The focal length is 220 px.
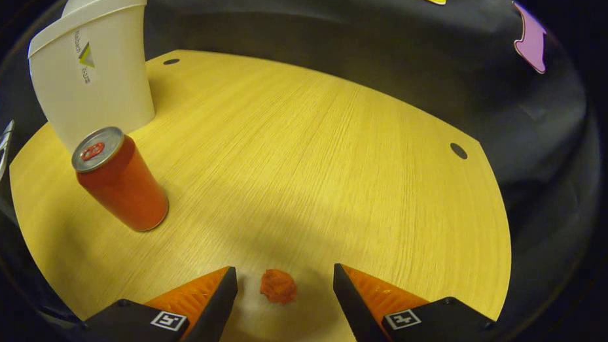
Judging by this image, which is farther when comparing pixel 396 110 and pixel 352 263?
pixel 396 110

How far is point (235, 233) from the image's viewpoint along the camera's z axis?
0.19m

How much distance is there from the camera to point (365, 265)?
19.5 cm

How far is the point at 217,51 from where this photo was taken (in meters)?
0.53

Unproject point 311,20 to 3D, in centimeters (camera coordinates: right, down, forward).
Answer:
(2.9, -41.8, 38.7)

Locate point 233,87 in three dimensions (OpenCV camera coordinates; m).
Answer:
(-0.142, -0.197, 0.386)

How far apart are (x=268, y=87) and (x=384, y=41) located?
0.31 m

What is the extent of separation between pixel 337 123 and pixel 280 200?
20.0cm

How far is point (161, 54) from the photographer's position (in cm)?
55.0

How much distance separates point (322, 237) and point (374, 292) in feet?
0.37

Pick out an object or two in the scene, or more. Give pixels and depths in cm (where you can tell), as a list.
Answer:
- bin (93,87)
- pop can (120,179): 10.8 cm
- crumpled paper (279,285): 15.6 cm
- desktop (325,150): 30.2 cm

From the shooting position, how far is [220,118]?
31.0cm

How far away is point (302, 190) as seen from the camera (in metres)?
0.25

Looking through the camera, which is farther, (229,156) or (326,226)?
(229,156)

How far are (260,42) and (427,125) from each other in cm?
50.5

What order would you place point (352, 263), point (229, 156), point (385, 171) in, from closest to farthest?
point (352, 263) → point (229, 156) → point (385, 171)

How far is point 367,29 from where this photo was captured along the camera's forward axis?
367 mm

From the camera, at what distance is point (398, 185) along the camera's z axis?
11.15 inches
